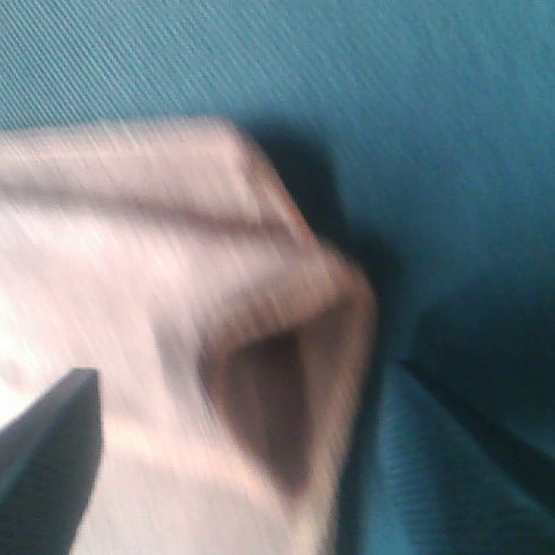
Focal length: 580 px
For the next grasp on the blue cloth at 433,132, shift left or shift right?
right
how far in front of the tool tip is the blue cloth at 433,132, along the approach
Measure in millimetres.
15 millimetres
